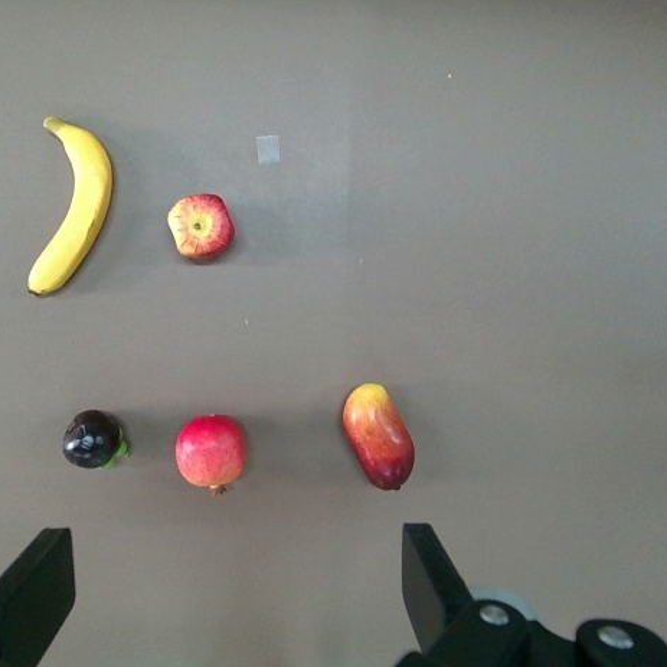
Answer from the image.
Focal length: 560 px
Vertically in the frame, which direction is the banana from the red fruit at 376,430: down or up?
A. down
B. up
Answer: B. up
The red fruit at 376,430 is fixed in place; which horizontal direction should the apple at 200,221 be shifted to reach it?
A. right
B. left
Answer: A. right
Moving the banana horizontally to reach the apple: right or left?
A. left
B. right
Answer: B. right
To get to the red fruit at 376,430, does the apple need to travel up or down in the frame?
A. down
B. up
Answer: A. down
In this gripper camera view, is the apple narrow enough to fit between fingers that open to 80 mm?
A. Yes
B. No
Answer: A. Yes
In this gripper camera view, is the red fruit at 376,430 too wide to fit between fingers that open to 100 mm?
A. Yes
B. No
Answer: B. No
